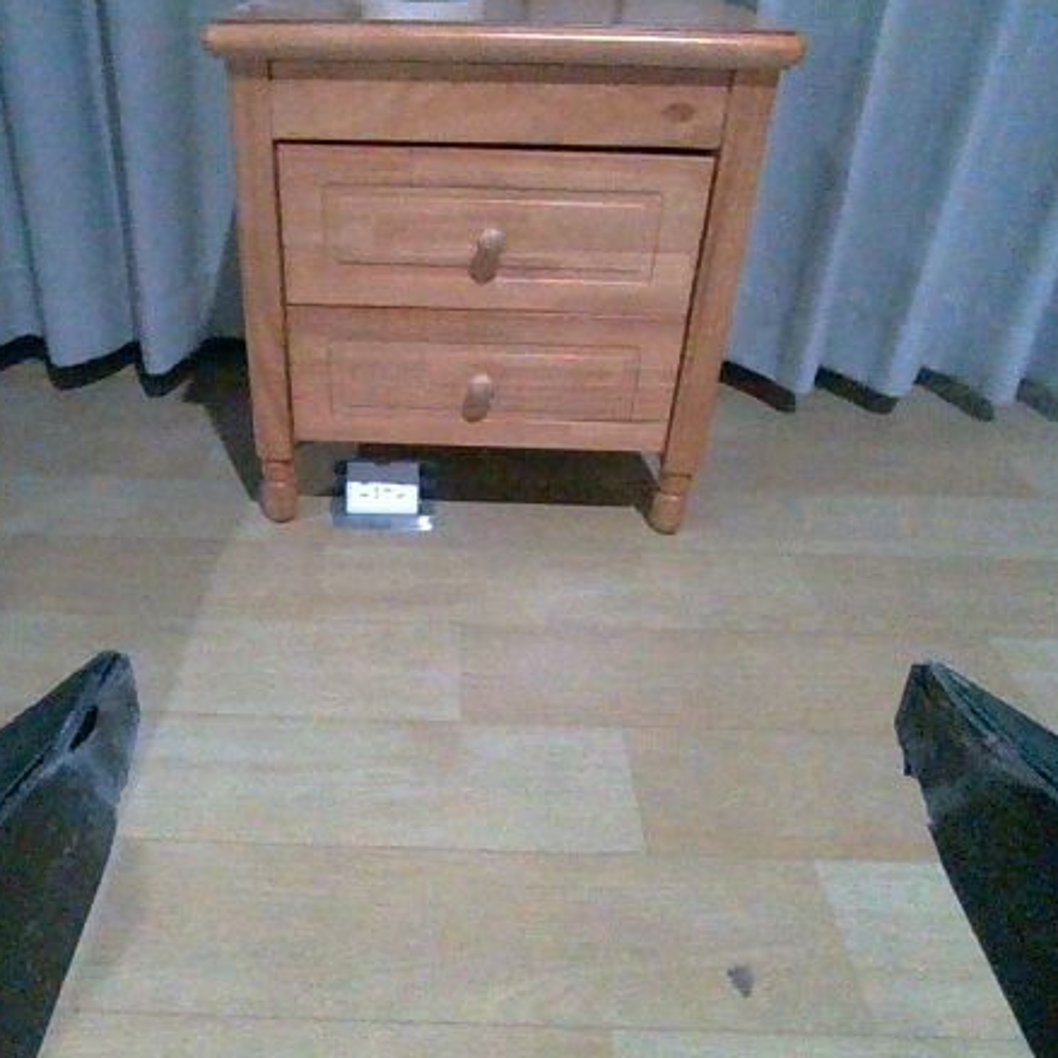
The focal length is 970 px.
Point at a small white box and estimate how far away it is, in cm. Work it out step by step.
Pixel: (377, 490)
Opposite edges: (345, 488), (418, 488)
Span in pixels = 418 - 345 = 73 px
Physical span ≈ 7.8 cm
Distance = focal length · physical span / span in pixels = 970 · 7.8 / 73 = 103.6 cm
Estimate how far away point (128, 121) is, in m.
1.056
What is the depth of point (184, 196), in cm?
112.7
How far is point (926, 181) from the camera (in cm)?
111.0
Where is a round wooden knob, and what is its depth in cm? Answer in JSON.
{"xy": [480, 394], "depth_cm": 93.3}
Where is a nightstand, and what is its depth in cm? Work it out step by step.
Pixel: (495, 191)
Opposite edges: (242, 248), (738, 264)
Span in pixels = √((738 - 242)² + (264 - 248)²) = 496 px
Physical span ≈ 44.2 cm
Distance = focal length · physical span / span in pixels = 970 · 44.2 / 496 = 86.4 cm
